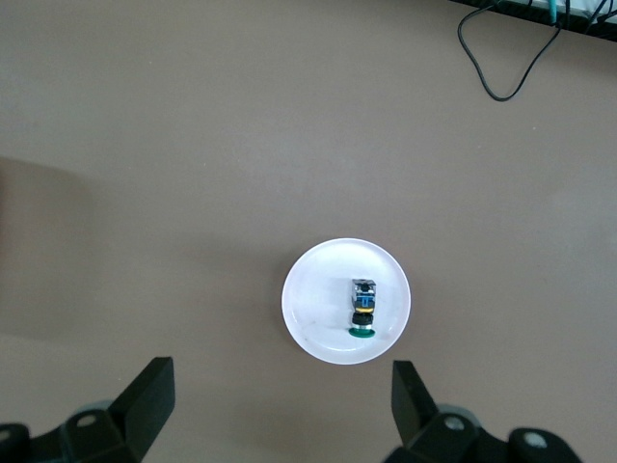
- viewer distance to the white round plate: 55.3 centimeters
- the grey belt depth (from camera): not in frame
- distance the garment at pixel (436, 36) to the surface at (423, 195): no garment in view
